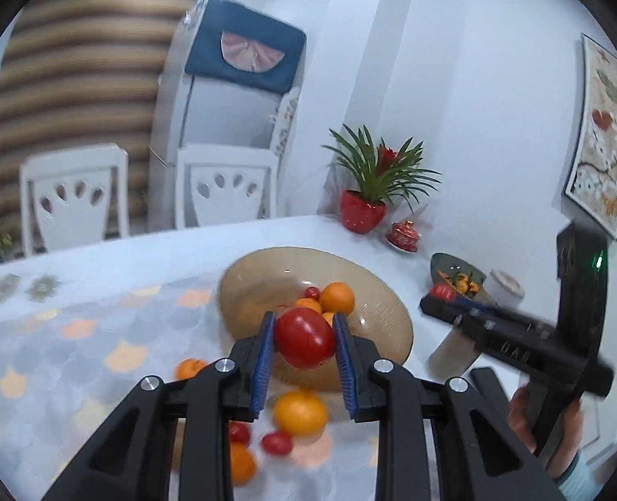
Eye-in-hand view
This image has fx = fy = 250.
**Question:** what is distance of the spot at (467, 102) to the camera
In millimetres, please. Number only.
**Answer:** 571

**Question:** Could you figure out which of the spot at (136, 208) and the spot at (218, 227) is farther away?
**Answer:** spot at (136, 208)

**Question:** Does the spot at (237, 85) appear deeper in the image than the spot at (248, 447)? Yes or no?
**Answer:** yes

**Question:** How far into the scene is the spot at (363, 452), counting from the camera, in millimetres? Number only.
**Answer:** 207

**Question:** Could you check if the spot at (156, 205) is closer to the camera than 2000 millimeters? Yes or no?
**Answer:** yes

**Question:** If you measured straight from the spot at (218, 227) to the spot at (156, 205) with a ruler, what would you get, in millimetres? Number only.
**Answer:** 810

